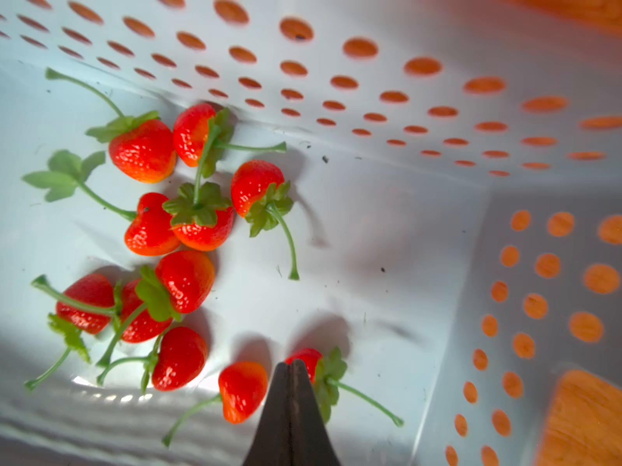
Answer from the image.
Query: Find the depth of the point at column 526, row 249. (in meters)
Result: 0.110 m
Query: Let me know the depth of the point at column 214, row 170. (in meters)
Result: 0.121 m
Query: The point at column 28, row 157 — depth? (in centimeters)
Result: 11.7 cm
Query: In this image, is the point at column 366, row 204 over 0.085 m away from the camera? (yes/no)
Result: Yes
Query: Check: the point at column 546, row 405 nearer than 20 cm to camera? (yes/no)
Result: Yes
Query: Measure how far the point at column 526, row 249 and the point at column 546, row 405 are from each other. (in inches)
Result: 2.0 in
